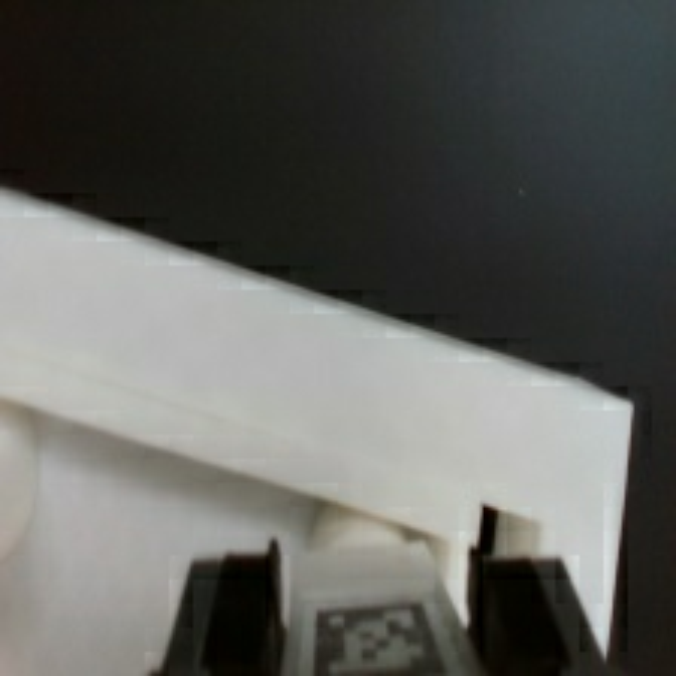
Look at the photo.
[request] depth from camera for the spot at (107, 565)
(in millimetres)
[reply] 145 mm
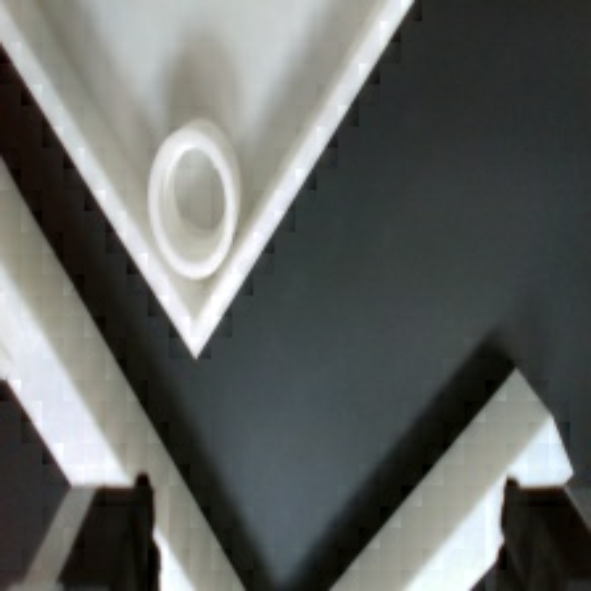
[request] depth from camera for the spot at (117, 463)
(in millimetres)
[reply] 175 mm
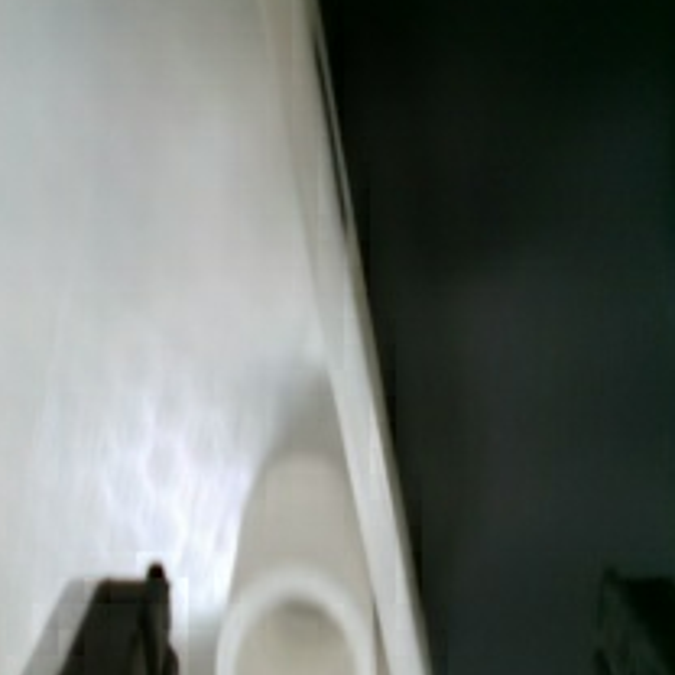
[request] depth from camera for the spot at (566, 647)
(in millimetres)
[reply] 139 mm
